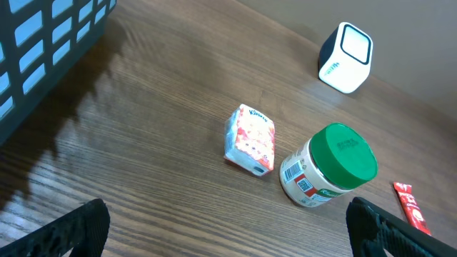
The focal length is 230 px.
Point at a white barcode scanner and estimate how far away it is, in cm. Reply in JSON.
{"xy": [346, 50], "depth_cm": 45.2}
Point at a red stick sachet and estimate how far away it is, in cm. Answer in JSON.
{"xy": [403, 188], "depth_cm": 36.7}
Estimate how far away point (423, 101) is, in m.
0.670
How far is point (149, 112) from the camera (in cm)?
25.9
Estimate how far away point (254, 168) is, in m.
0.255
